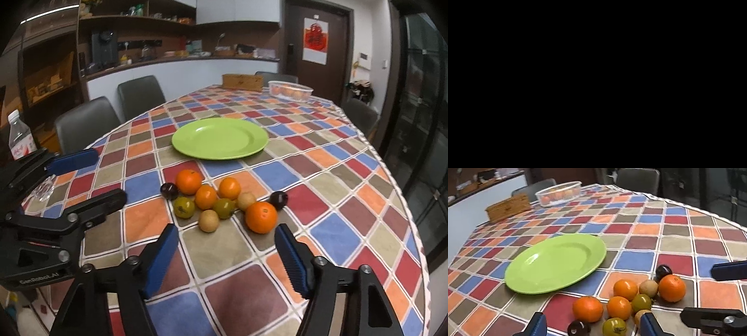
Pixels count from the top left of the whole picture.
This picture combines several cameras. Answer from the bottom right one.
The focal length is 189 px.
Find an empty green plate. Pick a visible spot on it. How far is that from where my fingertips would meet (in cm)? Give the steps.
Where the fingertips would meet: pixel (592, 316), depth ≈ 13.1 cm
Empty green plate: pixel (556, 262), depth ≈ 40.1 cm
Forward = object depth − fingertip depth = 40.1 − 13.1 = 27.0 cm
Right of the fingertips ≈ -7.8 cm
Down from the fingertips ≈ -4.5 cm
Distance = √(forward² + right² + down²) = √(27.0² + (-7.8)² + (-4.5)²) = 28.5 cm
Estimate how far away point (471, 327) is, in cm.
28.2
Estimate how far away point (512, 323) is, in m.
0.277
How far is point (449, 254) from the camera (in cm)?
131.8
